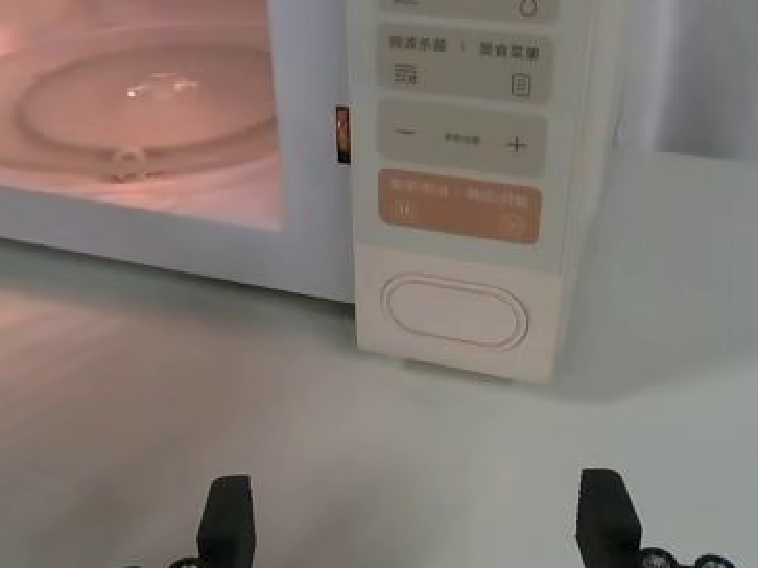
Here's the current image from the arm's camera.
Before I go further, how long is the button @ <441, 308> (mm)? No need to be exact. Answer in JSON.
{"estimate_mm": 56}
